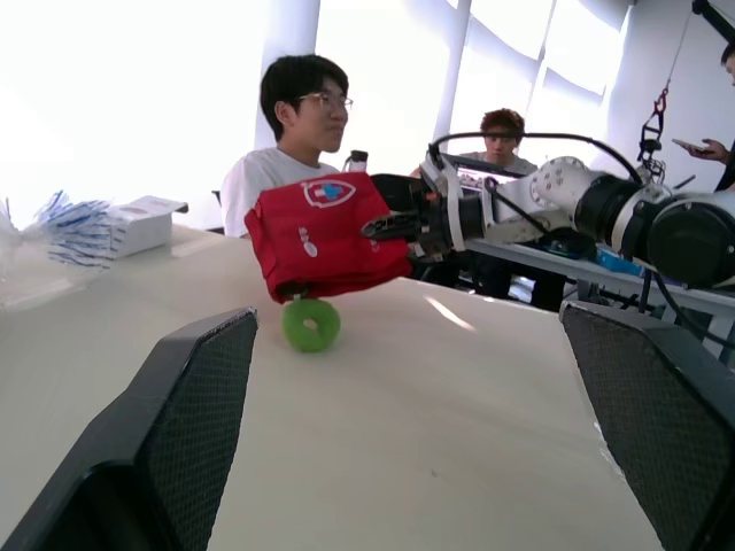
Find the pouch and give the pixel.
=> (325, 233)
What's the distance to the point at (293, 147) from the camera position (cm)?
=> about 105.9 cm
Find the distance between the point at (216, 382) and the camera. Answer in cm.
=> about 7.9 cm
